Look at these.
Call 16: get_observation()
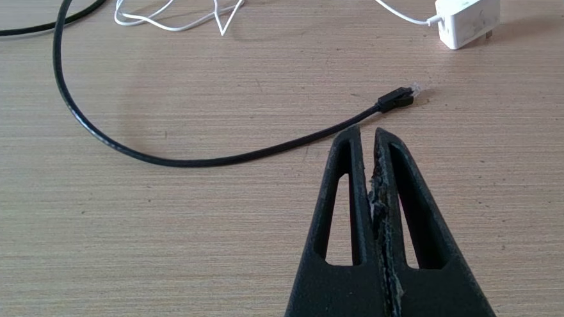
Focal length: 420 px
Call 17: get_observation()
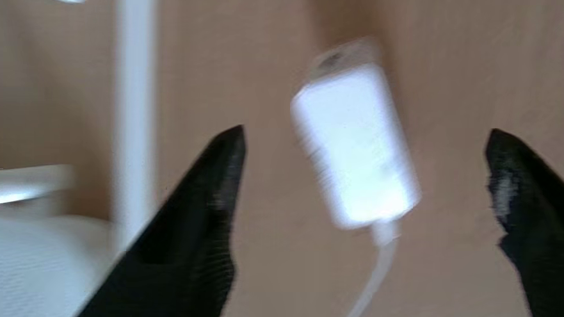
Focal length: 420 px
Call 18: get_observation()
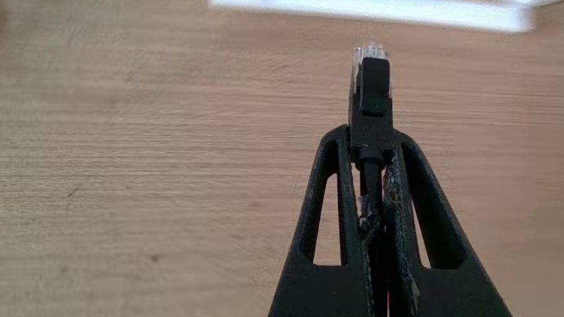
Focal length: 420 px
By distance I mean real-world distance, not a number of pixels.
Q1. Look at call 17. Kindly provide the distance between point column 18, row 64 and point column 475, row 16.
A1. 10.2 inches.

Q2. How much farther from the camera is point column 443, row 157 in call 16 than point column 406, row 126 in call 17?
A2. 4.7 inches.

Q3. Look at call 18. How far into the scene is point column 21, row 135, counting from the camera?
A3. 8.8 inches.

